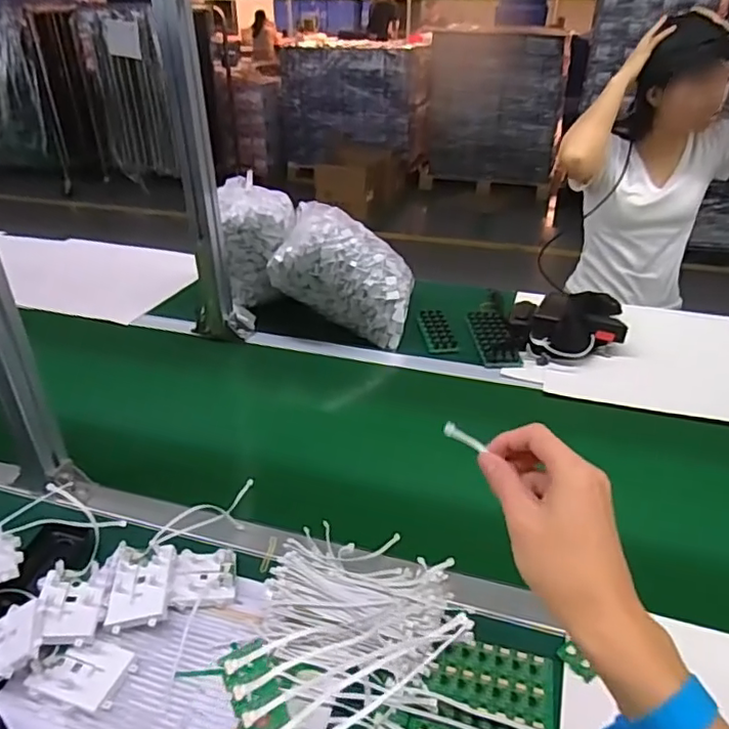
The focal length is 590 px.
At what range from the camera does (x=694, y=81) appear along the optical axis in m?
1.169

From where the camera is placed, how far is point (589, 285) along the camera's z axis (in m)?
1.488

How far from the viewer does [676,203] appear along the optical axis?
132.0 cm

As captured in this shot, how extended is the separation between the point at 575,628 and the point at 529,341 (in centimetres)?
75.5

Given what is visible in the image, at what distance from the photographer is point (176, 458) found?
1.157m

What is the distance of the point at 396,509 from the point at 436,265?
1.381 metres

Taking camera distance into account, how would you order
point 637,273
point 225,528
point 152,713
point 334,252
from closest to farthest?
point 152,713, point 225,528, point 334,252, point 637,273

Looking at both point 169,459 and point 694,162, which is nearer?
point 169,459

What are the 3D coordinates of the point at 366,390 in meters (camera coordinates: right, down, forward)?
(0.003, 0.054, 1.216)

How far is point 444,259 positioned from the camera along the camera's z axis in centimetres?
237.2

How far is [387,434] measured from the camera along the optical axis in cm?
121.5

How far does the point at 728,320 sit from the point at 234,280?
91.9cm

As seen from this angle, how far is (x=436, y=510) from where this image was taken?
1.182 meters

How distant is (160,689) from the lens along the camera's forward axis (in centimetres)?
54.0

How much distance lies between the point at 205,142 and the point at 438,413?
2.147ft

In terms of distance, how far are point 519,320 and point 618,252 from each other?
469mm

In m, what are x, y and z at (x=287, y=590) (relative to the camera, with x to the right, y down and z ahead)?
(-0.078, 0.227, 0.592)

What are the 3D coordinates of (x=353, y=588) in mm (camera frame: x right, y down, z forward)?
(-11, 228, 602)

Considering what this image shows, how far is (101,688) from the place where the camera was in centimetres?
53.8

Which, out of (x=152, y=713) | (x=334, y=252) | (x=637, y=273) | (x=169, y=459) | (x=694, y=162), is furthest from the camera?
(x=637, y=273)

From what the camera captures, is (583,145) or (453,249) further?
(453,249)

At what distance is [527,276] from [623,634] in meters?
2.106

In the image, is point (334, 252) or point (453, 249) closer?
point (334, 252)
